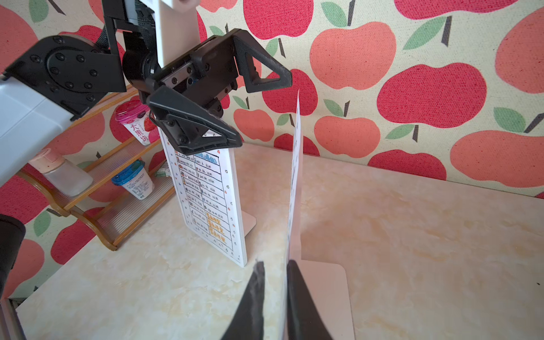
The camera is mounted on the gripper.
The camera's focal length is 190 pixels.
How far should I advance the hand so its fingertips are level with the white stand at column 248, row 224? Around 31.9 centimetres to go.
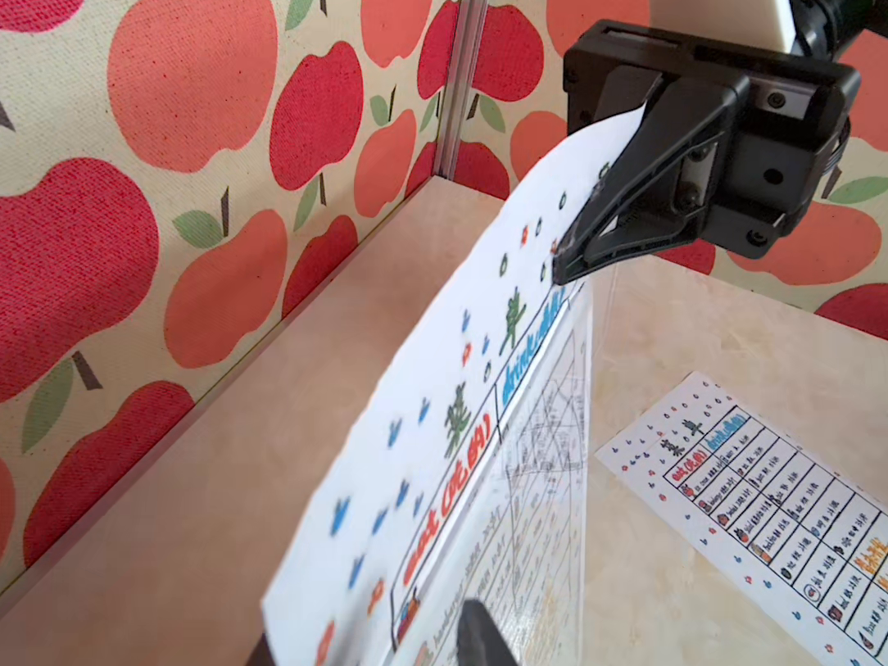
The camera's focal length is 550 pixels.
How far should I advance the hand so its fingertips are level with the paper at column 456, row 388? Around 3.1 centimetres to go.
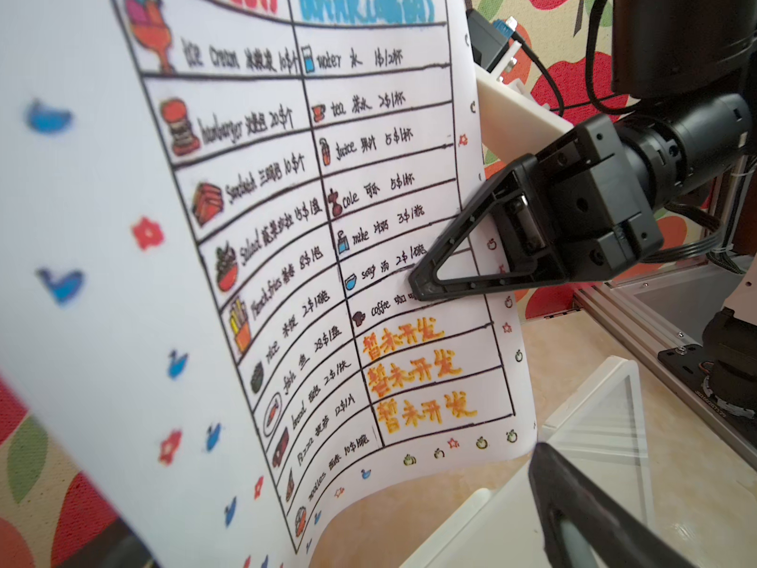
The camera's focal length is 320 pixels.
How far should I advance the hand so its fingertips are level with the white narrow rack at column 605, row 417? Around 9.4 centimetres to go.
